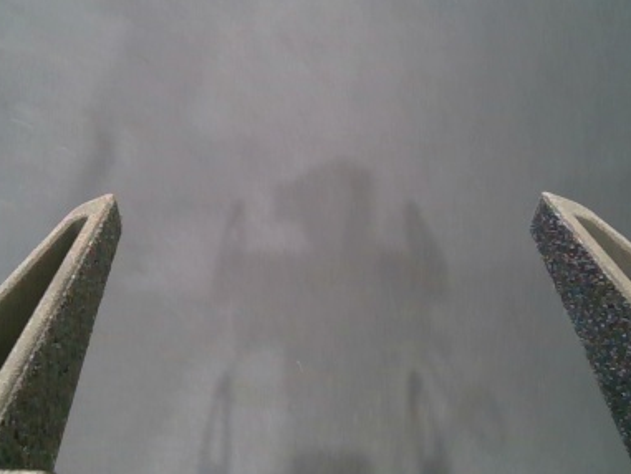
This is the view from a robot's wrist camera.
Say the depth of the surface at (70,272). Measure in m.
It's about 0.09 m away.
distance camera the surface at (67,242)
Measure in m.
0.10 m or so.
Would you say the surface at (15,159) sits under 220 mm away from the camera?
No.
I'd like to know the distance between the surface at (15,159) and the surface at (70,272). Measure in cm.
29 cm or so.
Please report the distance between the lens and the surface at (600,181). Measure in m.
Its depth is about 0.35 m.
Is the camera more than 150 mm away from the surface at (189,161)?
Yes.
